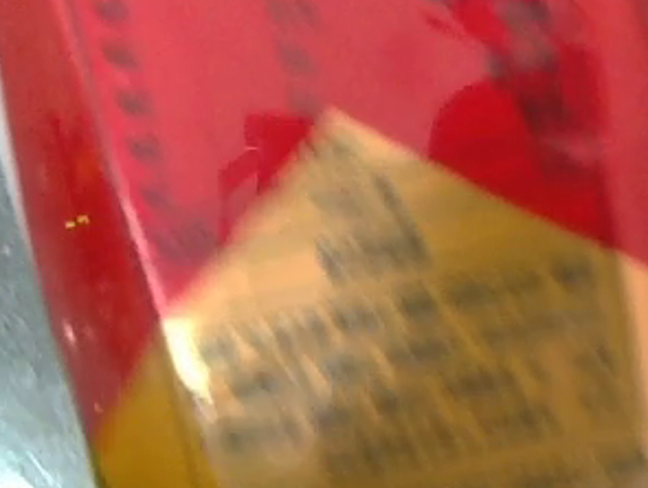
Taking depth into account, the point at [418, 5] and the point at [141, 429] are 3.5 cm apart.
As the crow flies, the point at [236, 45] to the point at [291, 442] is 2.7 cm.
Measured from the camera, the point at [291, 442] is 5.9 cm away.
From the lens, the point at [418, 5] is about 5.6 cm away.
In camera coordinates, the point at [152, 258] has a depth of 6.1 cm.
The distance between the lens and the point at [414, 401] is 5.7 cm.
